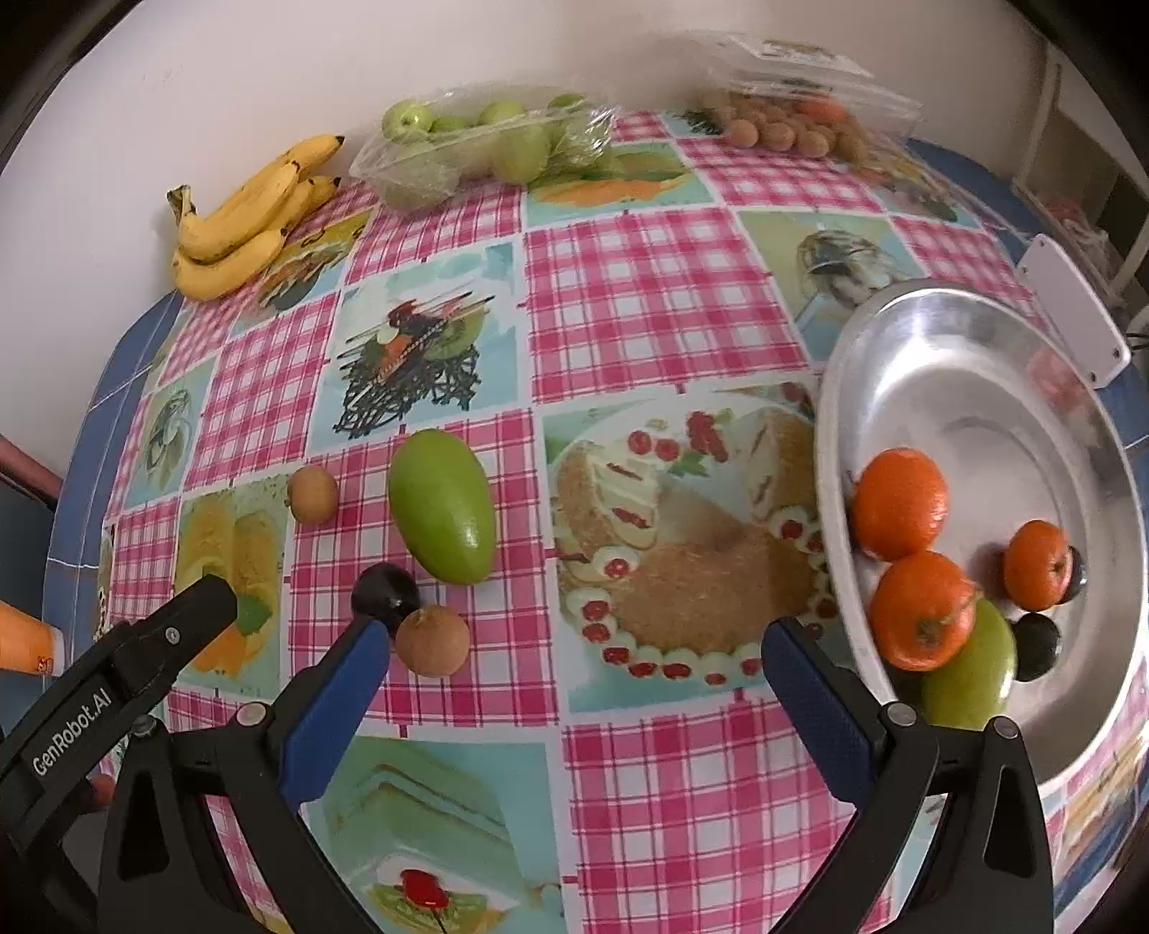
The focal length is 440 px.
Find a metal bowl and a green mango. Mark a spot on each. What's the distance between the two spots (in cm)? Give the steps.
Metal bowl: at (935, 368), depth ~ 15.1 cm
Green mango: at (436, 481), depth ~ 13.7 cm
Offset in the image plane ~ 22.4 cm
Depth offset = 15.1 - 13.7 = 1.4 cm
Total distance = sqrt(offset in the image plane**2 + depth offset**2) = sqrt(22.4**2 + 1.4**2) = 22.4 cm
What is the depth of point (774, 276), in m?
0.184
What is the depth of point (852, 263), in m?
0.181
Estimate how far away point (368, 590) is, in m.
0.140
